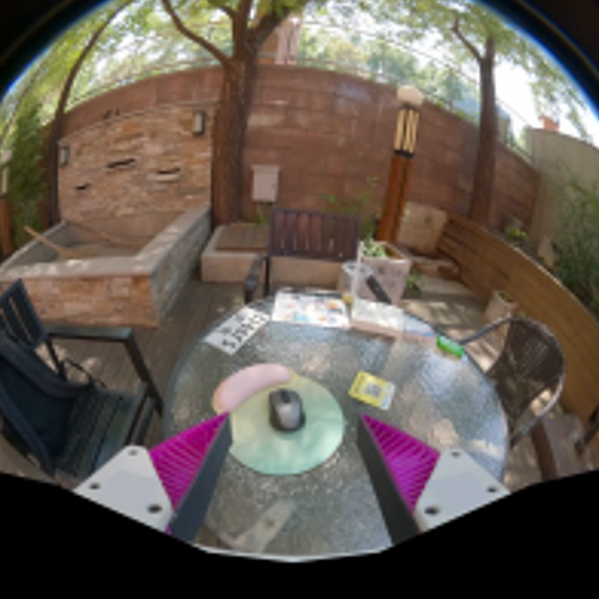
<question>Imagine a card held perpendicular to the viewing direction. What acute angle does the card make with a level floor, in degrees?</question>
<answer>59 degrees.</answer>
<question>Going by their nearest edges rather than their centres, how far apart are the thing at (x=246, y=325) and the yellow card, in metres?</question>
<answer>0.259 meters.</answer>
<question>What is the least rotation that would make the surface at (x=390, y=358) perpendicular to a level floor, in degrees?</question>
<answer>90 degrees.</answer>
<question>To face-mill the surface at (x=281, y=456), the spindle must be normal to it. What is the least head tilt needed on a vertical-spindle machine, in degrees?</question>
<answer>1 degree.</answer>
